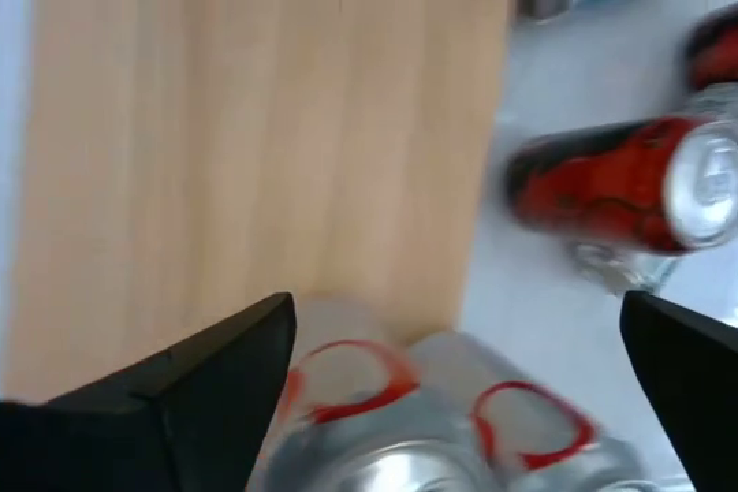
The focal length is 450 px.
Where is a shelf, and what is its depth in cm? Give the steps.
Location: (256, 163)
Opposite edges: (18, 200), (477, 200)
Span in pixels = 477 − 18 = 459 px
Actual span ≈ 19.5 cm
Depth = focal length × actual span ÷ span in pixels = 450 × 19.5 ÷ 459 = 19.1 cm
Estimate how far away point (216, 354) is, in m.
0.07
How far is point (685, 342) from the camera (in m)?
0.09
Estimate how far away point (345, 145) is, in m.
0.21
